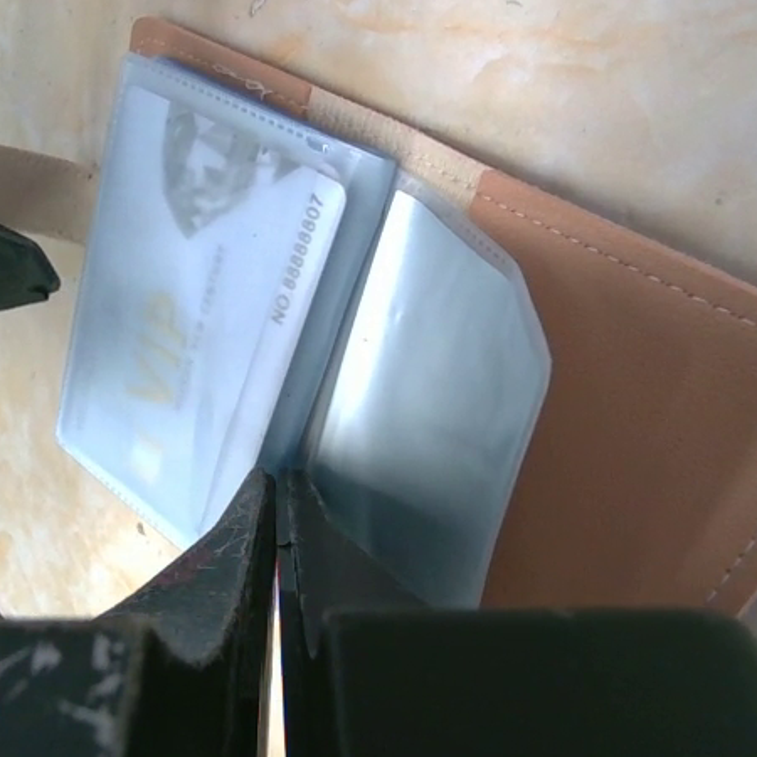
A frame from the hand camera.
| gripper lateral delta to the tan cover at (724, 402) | Right by 6 centimetres. |
